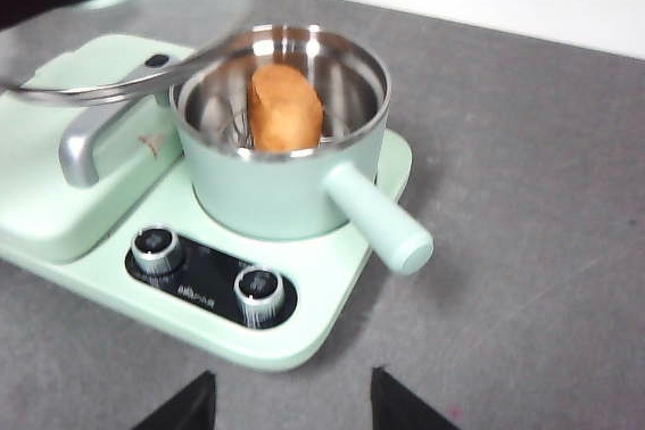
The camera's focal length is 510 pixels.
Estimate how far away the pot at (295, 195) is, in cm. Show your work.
Actual span: about 14.5 cm
Opposite edges: (194, 187), (382, 137)
Span in the image = sqrt((382 - 194)^2 + (187 - 137)^2) = 195 px
Depth = focal length * actual span / span in the image = 510 * 14.5 / 195 = 37.9 cm
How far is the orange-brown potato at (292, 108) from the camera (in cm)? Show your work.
Actual span: about 5.3 cm
Opposite edges: (248, 108), (322, 108)
Span in the image = 322 - 248 = 74 px
Depth = focal length * actual span / span in the image = 510 * 5.3 / 74 = 36.5 cm
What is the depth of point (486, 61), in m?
0.62
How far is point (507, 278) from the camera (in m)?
0.43
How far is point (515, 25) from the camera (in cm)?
65.8
